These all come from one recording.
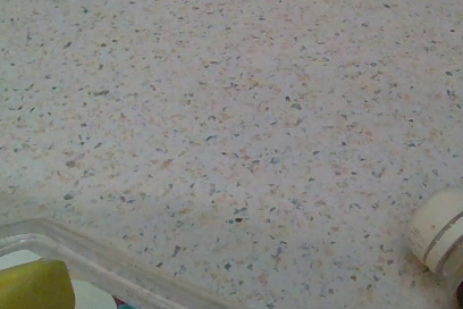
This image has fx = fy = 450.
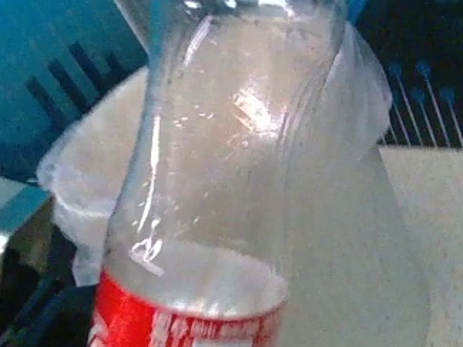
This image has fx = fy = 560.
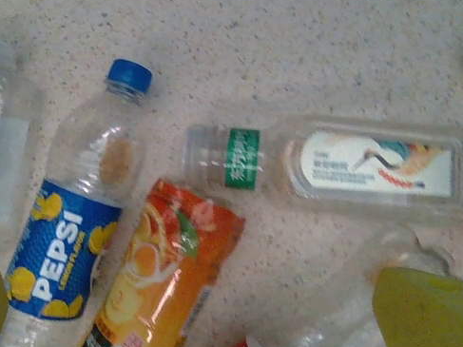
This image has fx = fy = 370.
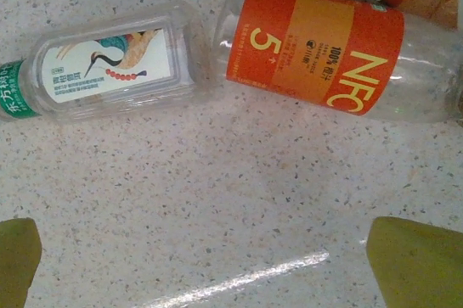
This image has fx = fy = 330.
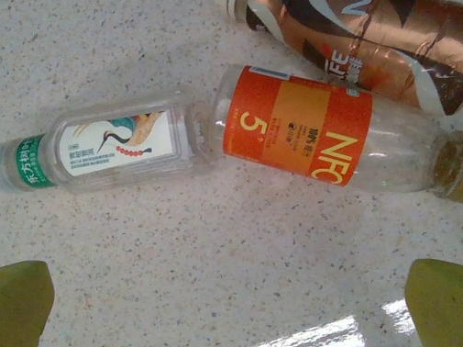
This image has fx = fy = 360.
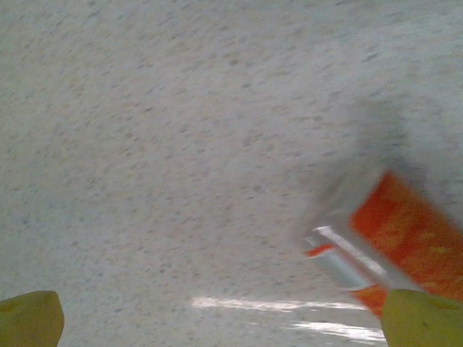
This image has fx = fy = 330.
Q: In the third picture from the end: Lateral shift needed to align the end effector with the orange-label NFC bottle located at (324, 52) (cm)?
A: Just about 5.8 cm right.
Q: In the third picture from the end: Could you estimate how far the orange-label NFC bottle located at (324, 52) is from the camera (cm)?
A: The camera is 15.6 cm from the orange-label NFC bottle located at (324, 52).
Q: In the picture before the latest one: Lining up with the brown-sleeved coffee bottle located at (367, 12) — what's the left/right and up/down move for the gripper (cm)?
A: You'd go 7.5 cm right and 5.1 cm up.
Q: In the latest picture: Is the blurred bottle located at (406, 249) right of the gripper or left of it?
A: Going by the photo, right.
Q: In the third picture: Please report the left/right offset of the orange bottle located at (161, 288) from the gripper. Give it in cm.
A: It's 1.4 cm left.
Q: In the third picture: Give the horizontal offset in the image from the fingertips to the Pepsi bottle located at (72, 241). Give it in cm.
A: Around 6.9 cm left.
